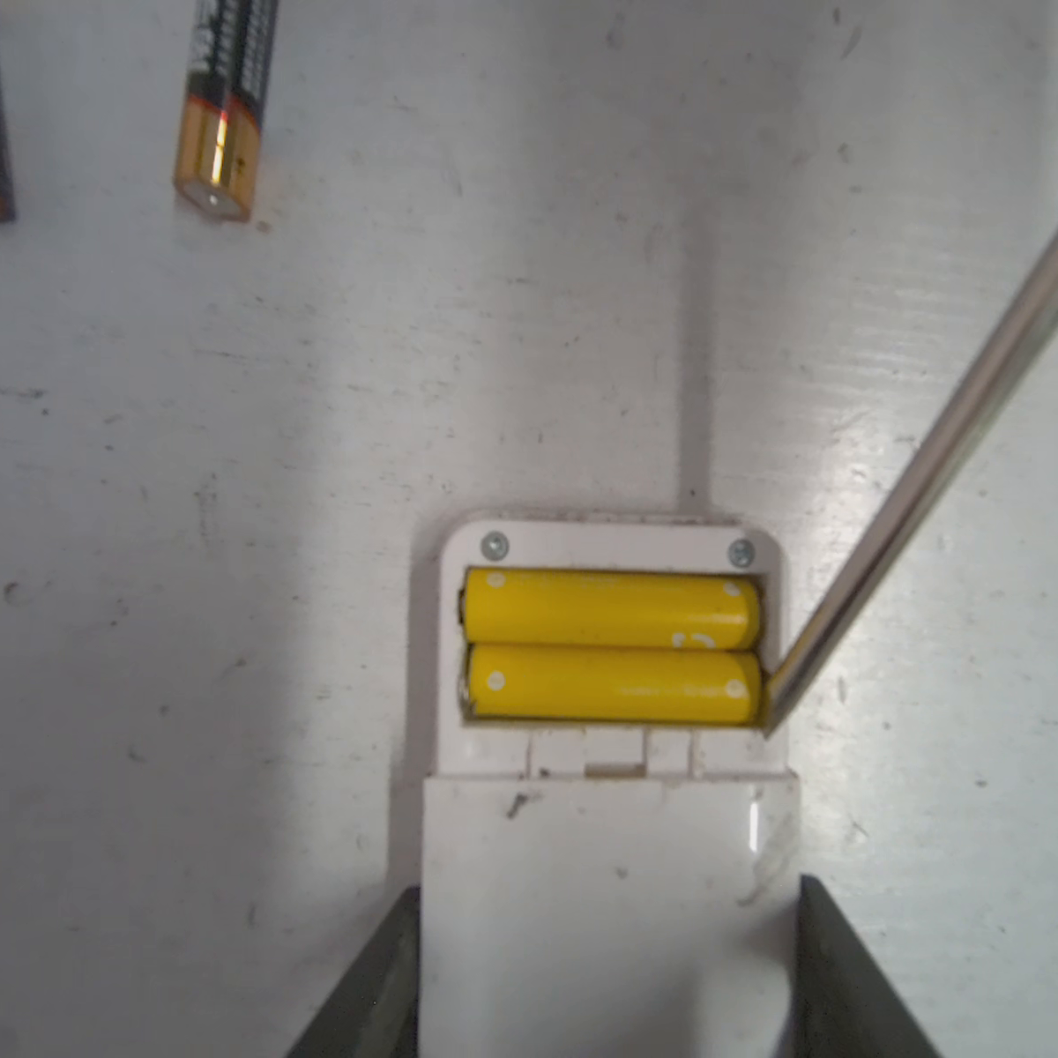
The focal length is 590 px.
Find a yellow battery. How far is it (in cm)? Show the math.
Pixel: (621, 685)
Edge pixels: (466, 681), (760, 689)
Size in the image = √((760 − 466)² + (689 − 681)²) = 294 px
Real size ≈ 3.9 cm
Depth = focal length × real size / size in the image = 590 × 3.9 / 294 = 7.8 cm
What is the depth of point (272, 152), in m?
0.096
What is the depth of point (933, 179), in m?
0.103
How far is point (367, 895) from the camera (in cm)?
9.6
